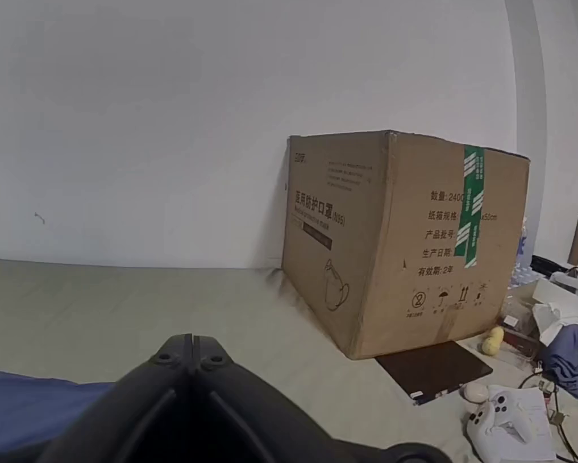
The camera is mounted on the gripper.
The spot at (256, 89) sits 42.4 inches from the camera.
Seen from the camera, the spot at (427, 86) lies at a depth of 51.3 inches.
Looking through the camera, the spot at (73, 107) is about 34.5 inches away.
